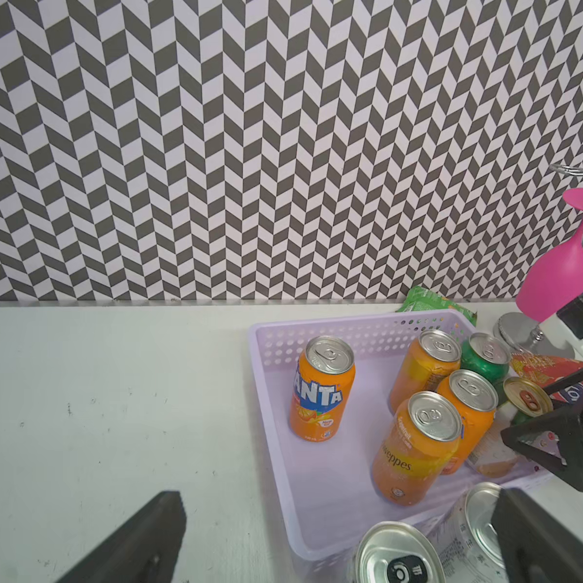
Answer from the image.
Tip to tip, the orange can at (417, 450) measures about 122mm.
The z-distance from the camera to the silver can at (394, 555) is 206mm.
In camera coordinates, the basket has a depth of 354mm.
